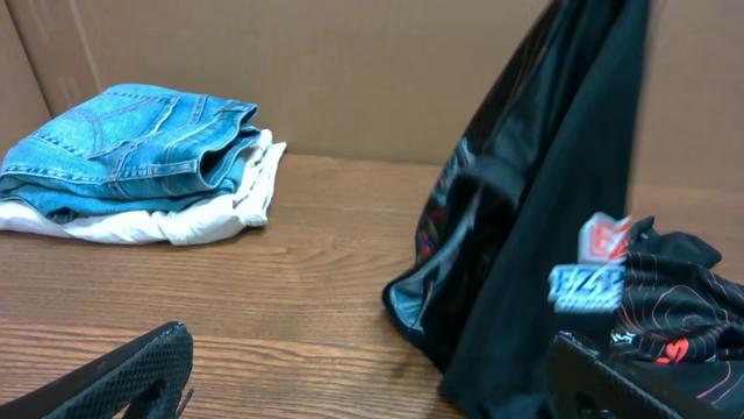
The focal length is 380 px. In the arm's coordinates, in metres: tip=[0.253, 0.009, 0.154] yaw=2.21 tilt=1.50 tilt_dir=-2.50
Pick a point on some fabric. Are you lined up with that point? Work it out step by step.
Fabric: at (678, 333)
Spot straight below the gripper: below the image
Offset right in the image ≈ 0.266 m
Offset up in the image ≈ 0.153 m
Image right, in the arm's axes = (cos(yaw), sin(yaw)) = (cos(2.21), sin(2.21)) = (-0.597, 0.803)
Image up, in the arm's axes = (-sin(yaw), cos(yaw)) = (-0.803, -0.597)
Move = offset right × image right + offset up × image up = 0.266 × (-0.597, 0.803) + 0.153 × (-0.803, -0.597) = (-0.282, 0.122) m
Goal = tip + move = (0.253, 0.009) + (-0.282, 0.122) = (-0.029, 0.131) m
Length of the move = √((-0.282)² + 0.122²) = 0.307 m
Lined up (within 0.02 m)? 0.307 ≥ 0.02, so no
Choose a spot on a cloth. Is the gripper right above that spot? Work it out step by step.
Cloth: at (213, 220)
Spot straight below the gripper: below the image
Offset right in the image ≈ -0.149 m
Offset up in the image ≈ 0.253 m
Image right, in the arm's axes = (cos(yaw), sin(yaw)) = (cos(2.21), sin(2.21)) = (-0.597, 0.803)
Image up, in the arm's axes = (-sin(yaw), cos(yaw)) = (-0.803, -0.597)
Move = offset right × image right + offset up × image up = -0.149 × (-0.597, 0.803) + 0.253 × (-0.803, -0.597) = (-0.114, -0.271) m
Goal = tip + move = (0.253, 0.009) + (-0.114, -0.271) = (0.139, -0.262) m
Length of the move = √((-0.114)² + (-0.271)²) = 0.294 m
Lined up (within 0.02 m)? 0.294 ≥ 0.02, so no
